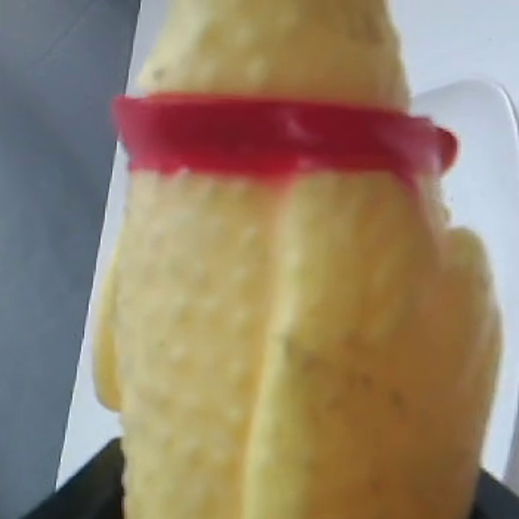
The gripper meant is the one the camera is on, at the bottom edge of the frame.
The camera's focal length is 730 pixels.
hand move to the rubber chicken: 0.1 in to the right, 1.5 in up and 0.8 in back
